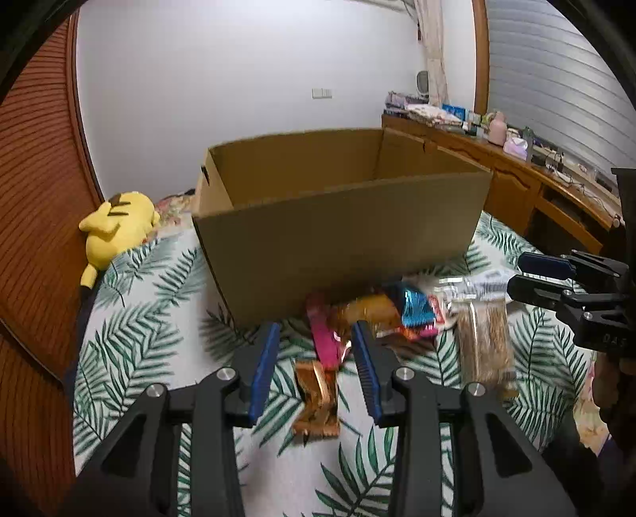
Operator: is the camera less than 10 cm away from the spot at (225, 353)
(A) Yes
(B) No
Robot: B
Operator: How far back from the lens is the spot at (240, 70)?
(A) 131 cm
(B) 71 cm
(C) 38 cm
(D) 244 cm
Robot: A
Operator: Estimate the camera's range to the spot at (360, 130).
(A) 37 cm
(B) 22 cm
(C) 8 cm
(D) 13 cm
Robot: A
Operator: What depth does the camera see the spot at (267, 197) at?
(A) 83 cm
(B) 391 cm
(C) 180 cm
(D) 38 cm
Robot: D
Operator: closest to cam between the spot at (327, 374) and the spot at (320, 162)?
(A) the spot at (327, 374)
(B) the spot at (320, 162)
Robot: A
Operator: If you measured straight from the spot at (320, 162) to the spot at (327, 374) with a ruler, what would you get?
(A) 61 cm
(B) 33 cm
(C) 17 cm
(D) 116 cm
Robot: B
